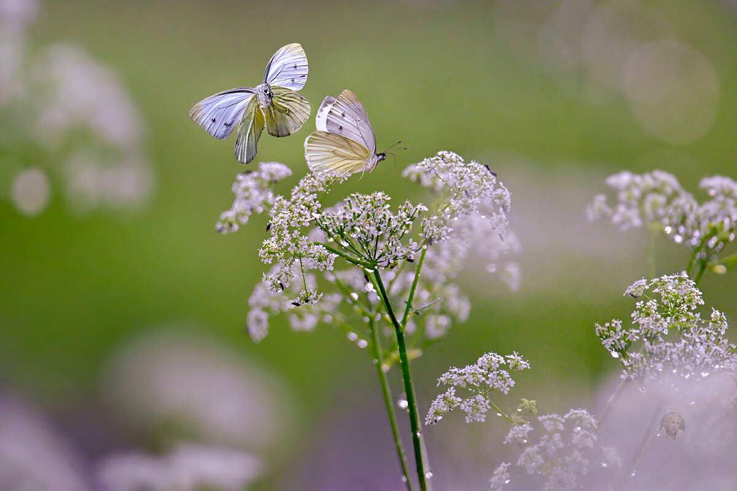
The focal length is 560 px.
Measured point to point, the butterfly at (258, 104) and the cow parsley flower at (476, 385) are 145 millimetres apart.
In camera coordinates, the cow parsley flower at (476, 385) has a depth of 220 millimetres.
As far as I can tell, the butterfly at (258, 104) is 238 millimetres from the camera.
Taking depth into account, pixel (341, 131) and pixel (570, 364) are 183 millimetres apart.
Measured from the camera, pixel (729, 293) is 324 millimetres away.
The direct distance between pixel (729, 293) and pixel (214, 122) works out to 296 millimetres.
